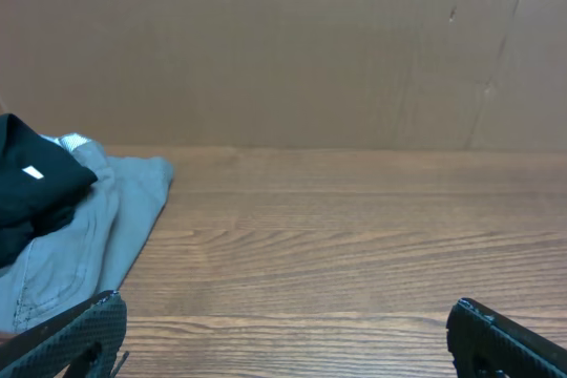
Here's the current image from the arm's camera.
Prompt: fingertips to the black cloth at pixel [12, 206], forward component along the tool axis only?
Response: Close to 17.6 centimetres.

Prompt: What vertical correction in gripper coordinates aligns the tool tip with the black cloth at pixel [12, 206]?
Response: It's 6.3 centimetres down.

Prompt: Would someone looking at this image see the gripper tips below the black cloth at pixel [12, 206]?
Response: Yes.

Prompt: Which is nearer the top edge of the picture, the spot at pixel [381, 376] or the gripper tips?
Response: The gripper tips are nearer the top of the picture than the spot at pixel [381, 376].

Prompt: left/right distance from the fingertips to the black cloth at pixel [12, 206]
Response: 23.3 centimetres to the left, more or less.

